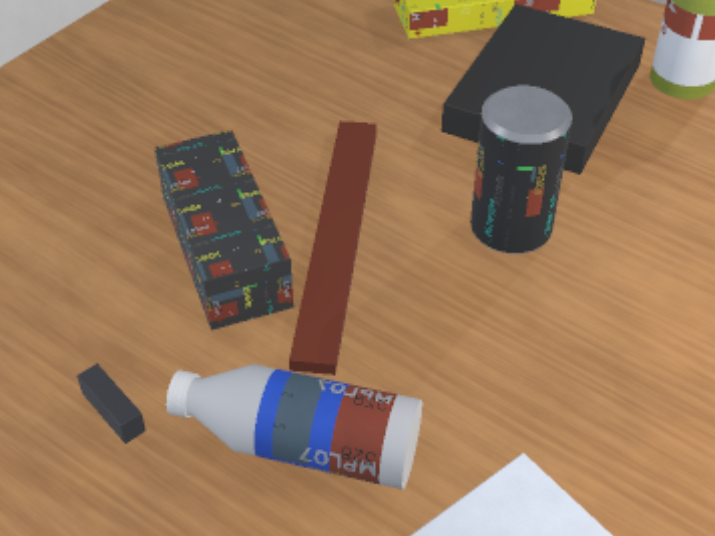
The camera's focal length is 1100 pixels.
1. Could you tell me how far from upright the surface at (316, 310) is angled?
90°
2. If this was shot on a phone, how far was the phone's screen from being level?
43°
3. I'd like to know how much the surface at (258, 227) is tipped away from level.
0°
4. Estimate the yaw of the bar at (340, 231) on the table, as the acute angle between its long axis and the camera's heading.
7°
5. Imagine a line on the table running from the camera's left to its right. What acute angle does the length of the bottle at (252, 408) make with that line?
15°
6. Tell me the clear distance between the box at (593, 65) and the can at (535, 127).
0.05 metres
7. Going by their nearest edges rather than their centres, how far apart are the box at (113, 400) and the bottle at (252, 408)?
0.02 metres
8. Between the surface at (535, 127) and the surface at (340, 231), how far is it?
0.18 metres
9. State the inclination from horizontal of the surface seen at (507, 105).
0°
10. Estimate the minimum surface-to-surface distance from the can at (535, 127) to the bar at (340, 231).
0.09 metres
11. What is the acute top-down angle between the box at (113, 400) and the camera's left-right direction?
49°
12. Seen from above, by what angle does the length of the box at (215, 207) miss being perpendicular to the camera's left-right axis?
20°
